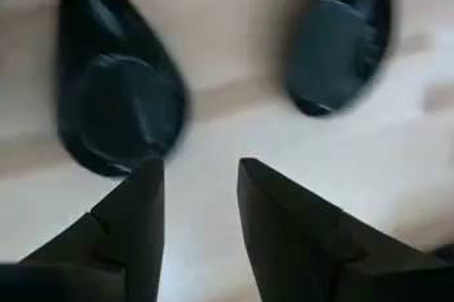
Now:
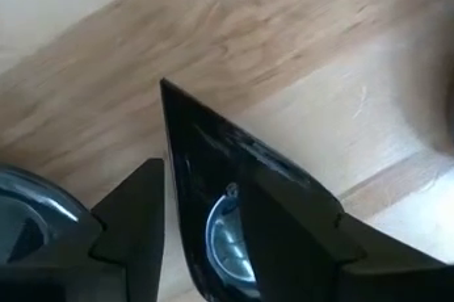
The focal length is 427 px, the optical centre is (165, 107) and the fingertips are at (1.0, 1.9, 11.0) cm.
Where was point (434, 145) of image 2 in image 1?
[269, 74]
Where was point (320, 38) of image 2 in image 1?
out of view
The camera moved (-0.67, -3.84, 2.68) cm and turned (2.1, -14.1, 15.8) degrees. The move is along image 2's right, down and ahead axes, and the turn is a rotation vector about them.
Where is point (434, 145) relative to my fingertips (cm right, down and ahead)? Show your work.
Match in image 1: (269, 74)
Lens distortion: small
With the camera's turn undone = (269, 74) rotated by (-2.1, 14.1, -15.8) degrees = (375, 42)
Disparity in y = 42 - 145 = -103 px
Pixels from centre = 42 - 107 = -65 px
Depth = (focal length · move down - pixels from centre · move ahead) / disparity = (427 · (-3.84) - (-65) · 2.68) / (-103) = (-1639.68 - (-174.2)) / (-103) = -1465.48 / (-103) = 14.2 cm
Right of the camera = (x - centre x) · depth / focal length = (434 - 165) · 14.2 / 427 = 8.9 cm
Down from the camera = (y - centre y) · depth / focal length = (145 - 107) · 14.2 / 427 = 1.3 cm
From the fingertips = (right, down, depth) - fingertips = (8.9, 1.3, 14.2) - (1.0, 1.9, 11.0) = (7.9, -0.6, 3.2) cm
Is that point where the fingertips would close? no
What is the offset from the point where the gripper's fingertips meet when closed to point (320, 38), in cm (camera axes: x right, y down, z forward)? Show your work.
Match in image 1: out of view, so can't triangulate
Estimated depth ≈ 12.4 cm
Right of the camera = (x - centre x) · depth / focal length = (320 - 165) · 12.4 / 427 = 4.5 cm
Down from the camera = (y - centre y) · depth / focal length = (38 - 107) · 12.4 / 427 = -2.0 cm
From the fingertips = (right, down, depth) - fingertips = (4.5, -2.0, 12.4) - (1.0, 1.9, 11.0) = (3.5, -3.9, 1.4) cm
Is that point where the fingertips would close? no
